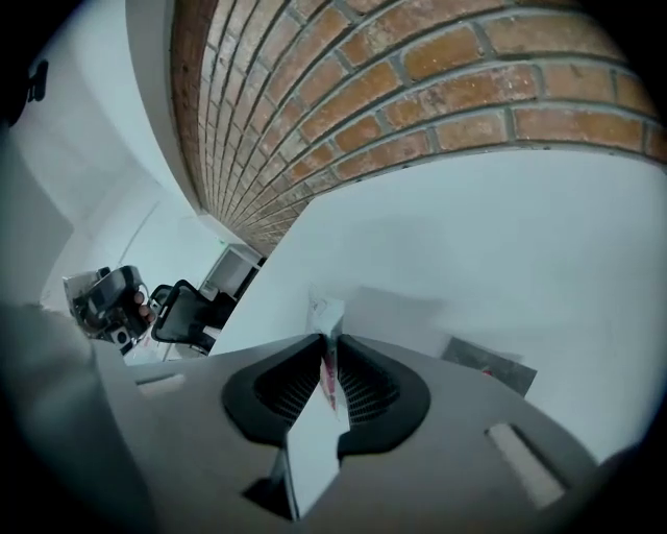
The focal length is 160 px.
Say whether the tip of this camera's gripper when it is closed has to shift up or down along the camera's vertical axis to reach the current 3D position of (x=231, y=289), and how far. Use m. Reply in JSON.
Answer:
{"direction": "down", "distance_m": 0.451}

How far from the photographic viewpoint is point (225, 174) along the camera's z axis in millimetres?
658

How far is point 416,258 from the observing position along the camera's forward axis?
0.150m

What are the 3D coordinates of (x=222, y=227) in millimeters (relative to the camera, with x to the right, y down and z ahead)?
(-1831, -560, 2269)

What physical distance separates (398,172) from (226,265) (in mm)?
2927

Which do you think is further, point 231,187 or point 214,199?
point 214,199

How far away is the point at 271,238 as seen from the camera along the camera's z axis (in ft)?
4.091

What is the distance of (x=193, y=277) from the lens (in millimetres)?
2042

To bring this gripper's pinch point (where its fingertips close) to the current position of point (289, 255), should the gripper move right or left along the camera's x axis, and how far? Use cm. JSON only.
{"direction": "left", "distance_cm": 8.8}

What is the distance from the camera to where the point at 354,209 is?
28.1 cm

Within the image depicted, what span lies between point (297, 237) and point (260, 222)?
0.836 metres

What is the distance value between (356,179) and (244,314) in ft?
1.318

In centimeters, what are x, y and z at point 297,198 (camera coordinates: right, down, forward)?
(-12.9, -23.2, 54.8)

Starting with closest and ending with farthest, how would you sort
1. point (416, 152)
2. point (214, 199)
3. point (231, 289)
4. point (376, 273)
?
1. point (376, 273)
2. point (416, 152)
3. point (214, 199)
4. point (231, 289)

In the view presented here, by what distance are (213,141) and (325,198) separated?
1.851 ft

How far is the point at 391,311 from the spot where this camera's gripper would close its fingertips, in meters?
0.067

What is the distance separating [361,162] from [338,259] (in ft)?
0.748

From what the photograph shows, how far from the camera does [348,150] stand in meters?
0.289

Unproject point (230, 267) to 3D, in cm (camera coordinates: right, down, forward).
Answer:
(-178.6, 10.5, 247.3)

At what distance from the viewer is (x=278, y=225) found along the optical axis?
90.7 cm

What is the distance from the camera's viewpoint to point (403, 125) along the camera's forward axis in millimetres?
194

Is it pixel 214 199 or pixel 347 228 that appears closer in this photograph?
pixel 347 228

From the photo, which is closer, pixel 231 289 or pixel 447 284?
pixel 447 284

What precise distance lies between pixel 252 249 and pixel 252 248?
1.26 inches

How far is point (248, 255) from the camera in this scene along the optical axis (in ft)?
8.426

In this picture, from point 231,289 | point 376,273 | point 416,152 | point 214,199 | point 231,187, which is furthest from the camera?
point 231,289

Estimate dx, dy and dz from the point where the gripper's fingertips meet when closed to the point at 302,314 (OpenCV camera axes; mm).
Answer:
(-33, 17, 94)
